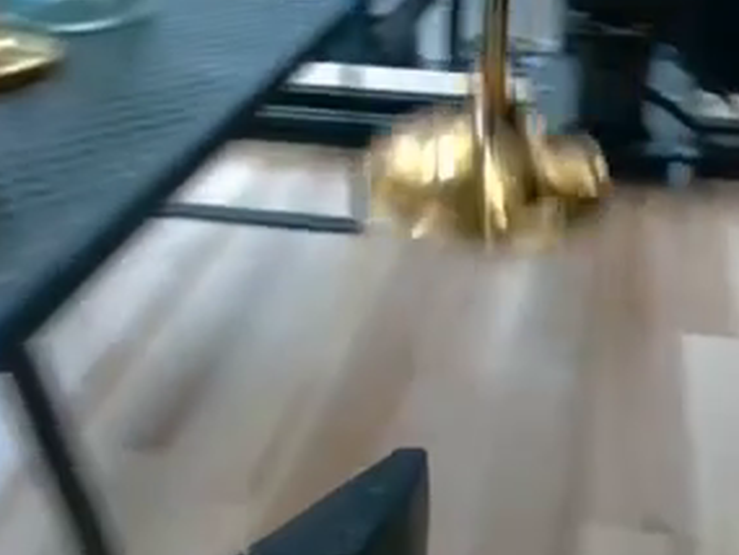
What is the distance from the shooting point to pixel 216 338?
17.46 inches

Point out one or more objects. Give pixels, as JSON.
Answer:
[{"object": "held holder", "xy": [475, 167]}]

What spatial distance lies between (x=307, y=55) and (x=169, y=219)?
190 millimetres

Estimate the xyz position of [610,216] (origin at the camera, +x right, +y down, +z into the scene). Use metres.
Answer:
(0.158, -0.040, 0.538)

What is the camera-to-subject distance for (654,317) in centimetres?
43.7

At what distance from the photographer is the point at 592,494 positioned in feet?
1.09

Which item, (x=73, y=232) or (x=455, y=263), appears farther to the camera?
(x=455, y=263)

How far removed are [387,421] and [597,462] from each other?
96mm

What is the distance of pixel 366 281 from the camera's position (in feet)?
1.59

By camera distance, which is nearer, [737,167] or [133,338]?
[133,338]

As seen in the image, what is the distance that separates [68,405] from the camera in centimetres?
40.5

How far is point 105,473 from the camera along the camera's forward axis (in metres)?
0.36

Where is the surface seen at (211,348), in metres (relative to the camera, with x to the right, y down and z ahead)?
(-0.076, 0.036, 0.437)

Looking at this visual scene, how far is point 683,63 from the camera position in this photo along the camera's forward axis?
648 millimetres

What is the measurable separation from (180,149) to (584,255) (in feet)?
0.90

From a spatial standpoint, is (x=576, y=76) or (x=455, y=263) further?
(x=576, y=76)

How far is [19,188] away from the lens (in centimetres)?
28.2

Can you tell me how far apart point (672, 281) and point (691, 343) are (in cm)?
6.1
